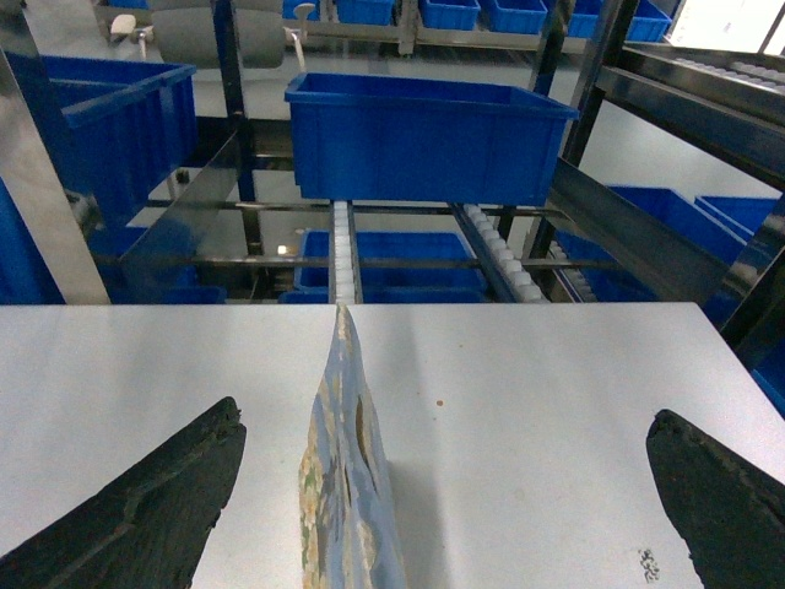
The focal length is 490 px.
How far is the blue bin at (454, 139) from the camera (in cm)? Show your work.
True span ≈ 44.6 cm
Endpoints: (292, 135), (559, 143)
Span in the image = √((559 - 292)² + (143 - 135)²) = 267 px
Distance from the camera = focal length × true span / span in the image = 490 × 44.6 / 267 = 81.9 cm
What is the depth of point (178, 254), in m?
0.65
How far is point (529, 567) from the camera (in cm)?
29.1
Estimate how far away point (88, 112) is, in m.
0.54
